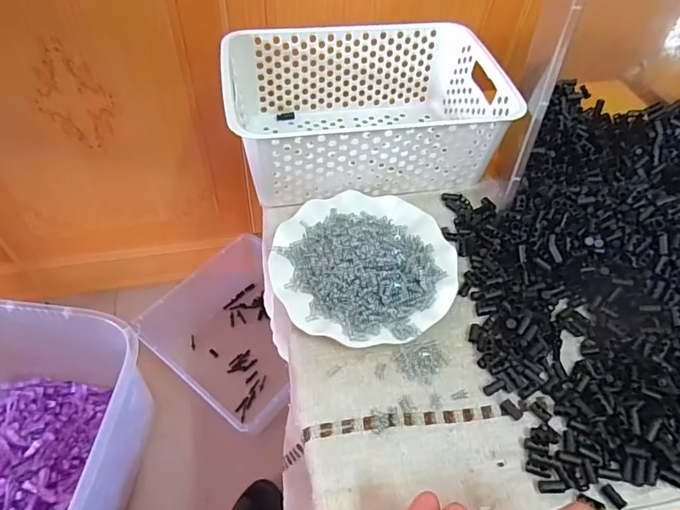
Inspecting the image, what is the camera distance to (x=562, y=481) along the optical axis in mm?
356

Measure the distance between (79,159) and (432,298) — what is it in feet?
2.05

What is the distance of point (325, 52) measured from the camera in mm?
579

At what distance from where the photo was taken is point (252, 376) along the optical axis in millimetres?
914

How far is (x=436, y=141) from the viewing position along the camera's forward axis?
47.7 cm

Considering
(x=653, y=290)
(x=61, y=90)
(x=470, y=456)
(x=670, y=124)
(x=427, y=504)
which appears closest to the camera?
(x=427, y=504)

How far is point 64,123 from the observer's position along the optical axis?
0.68 m

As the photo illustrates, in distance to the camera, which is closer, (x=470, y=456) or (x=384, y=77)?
(x=470, y=456)

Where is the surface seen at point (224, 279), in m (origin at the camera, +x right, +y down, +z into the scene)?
(-0.248, 0.053, 0.984)

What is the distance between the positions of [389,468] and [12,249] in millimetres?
823

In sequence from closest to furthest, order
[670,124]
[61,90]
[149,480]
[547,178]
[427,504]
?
[427,504] → [547,178] → [670,124] → [61,90] → [149,480]

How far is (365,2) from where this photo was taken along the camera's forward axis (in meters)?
0.64

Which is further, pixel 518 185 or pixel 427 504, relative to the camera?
pixel 518 185

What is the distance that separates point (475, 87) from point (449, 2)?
17.5cm

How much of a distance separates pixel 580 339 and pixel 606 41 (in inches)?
22.67

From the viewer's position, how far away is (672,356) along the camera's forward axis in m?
0.40

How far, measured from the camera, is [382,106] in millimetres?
643

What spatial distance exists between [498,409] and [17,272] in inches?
36.71

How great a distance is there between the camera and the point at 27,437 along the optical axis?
750 millimetres

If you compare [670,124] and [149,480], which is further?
[149,480]

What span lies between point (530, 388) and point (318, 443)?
19.1 cm

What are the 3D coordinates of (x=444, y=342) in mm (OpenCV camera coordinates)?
(99, 83, 434)

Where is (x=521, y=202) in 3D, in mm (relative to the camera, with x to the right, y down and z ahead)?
(188, -55, 475)
